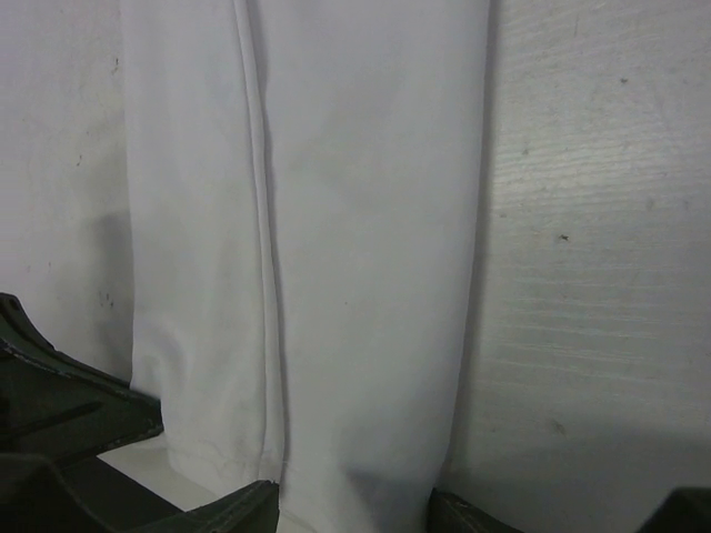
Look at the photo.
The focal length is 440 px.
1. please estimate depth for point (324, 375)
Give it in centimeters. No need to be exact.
15cm
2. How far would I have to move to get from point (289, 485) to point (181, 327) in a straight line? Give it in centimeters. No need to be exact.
9cm
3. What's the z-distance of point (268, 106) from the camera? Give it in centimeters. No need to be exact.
15cm
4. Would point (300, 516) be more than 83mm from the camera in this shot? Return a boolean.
true
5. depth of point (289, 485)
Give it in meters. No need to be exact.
0.16m
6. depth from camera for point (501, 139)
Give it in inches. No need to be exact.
4in
